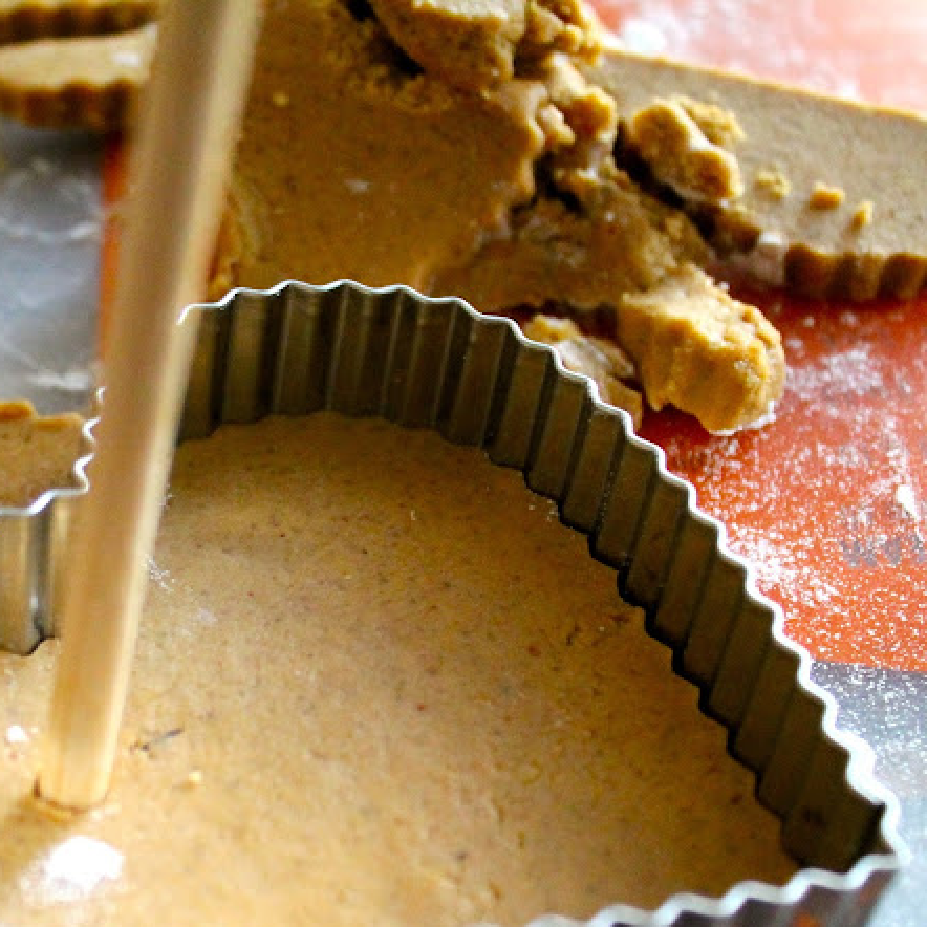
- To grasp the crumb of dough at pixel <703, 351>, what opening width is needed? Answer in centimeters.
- Looks like 1.5 centimeters.
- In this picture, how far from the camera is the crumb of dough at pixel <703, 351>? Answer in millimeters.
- Looks like 268 millimeters.
